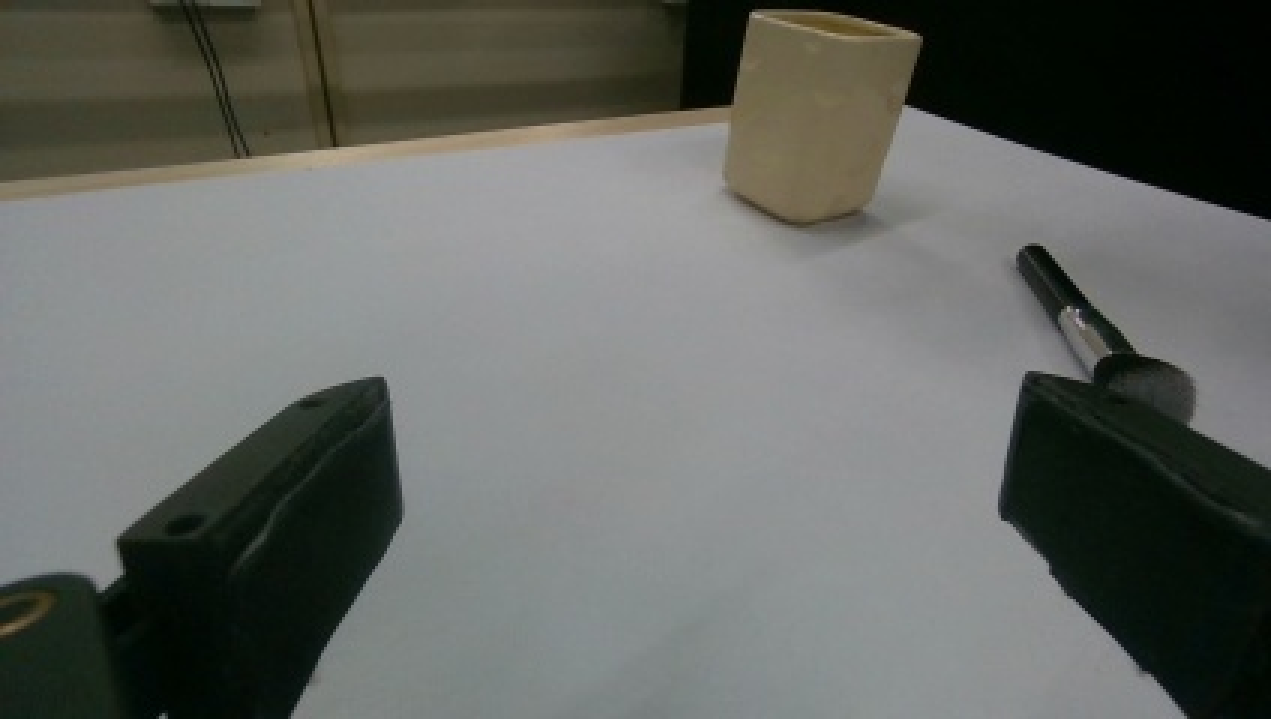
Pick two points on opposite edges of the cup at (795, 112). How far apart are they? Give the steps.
Real size ≈ 9.7 cm
Endpoints: (735, 97), (892, 137)
Size in the image = √((892 - 735)² + (137 - 97)²) = 162 px
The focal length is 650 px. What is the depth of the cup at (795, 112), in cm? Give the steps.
Distance from the camera = focal length × real size / size in the image = 650 × 9.7 / 162 = 38.9 cm
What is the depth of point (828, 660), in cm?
17.1
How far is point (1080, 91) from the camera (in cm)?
81.6
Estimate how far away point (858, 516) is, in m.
0.213
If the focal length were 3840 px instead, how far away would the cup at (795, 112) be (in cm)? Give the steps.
Distance from the camera = focal length × real size / size in the image = 3840 × 9.7 / 162 = 229.9 cm
